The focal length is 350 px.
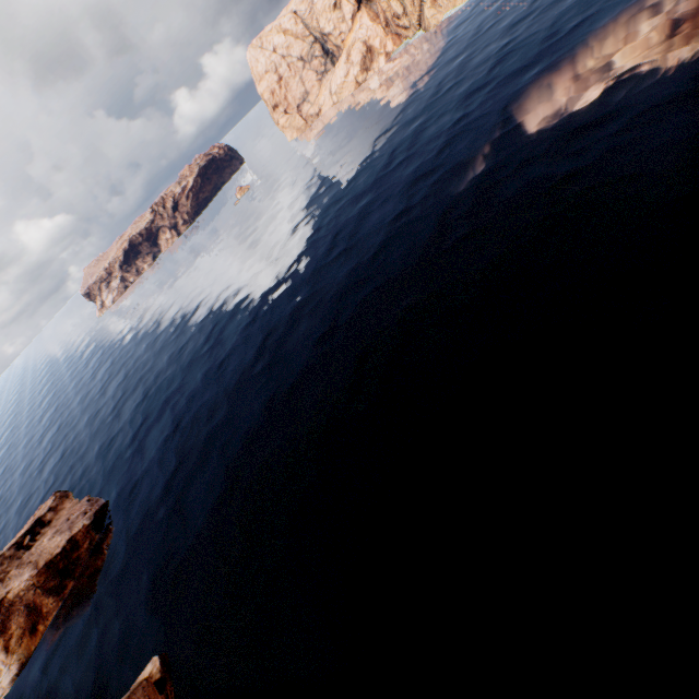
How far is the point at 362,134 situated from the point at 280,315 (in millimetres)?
52781

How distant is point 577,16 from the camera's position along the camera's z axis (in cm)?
4928

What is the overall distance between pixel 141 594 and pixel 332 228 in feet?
174

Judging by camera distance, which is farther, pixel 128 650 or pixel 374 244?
pixel 374 244

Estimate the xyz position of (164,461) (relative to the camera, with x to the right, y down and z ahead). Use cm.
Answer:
(-2478, 1498, 4678)

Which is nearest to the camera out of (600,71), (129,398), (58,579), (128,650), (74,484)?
(128,650)

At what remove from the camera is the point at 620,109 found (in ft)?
109

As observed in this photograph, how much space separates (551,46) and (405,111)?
1078 inches

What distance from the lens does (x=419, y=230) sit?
41844 mm

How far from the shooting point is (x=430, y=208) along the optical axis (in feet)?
142

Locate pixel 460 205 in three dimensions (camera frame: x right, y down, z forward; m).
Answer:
(12.64, -16.37, 39.84)

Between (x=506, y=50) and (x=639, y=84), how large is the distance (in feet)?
110

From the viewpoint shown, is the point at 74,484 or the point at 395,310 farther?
the point at 74,484

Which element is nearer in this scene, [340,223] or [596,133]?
[596,133]

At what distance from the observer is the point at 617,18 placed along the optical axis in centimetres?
4275

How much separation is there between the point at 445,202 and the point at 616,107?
17462 mm

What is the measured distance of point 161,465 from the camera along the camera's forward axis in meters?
46.7

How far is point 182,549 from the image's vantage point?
34.4 m

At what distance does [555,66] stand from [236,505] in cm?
6472

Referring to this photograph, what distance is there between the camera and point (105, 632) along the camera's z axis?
34.2 m

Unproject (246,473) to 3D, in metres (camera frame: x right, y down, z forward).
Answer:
(-10.44, 12.54, 35.34)

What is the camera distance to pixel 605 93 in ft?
118

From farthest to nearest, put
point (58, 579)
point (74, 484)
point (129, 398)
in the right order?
point (129, 398), point (74, 484), point (58, 579)
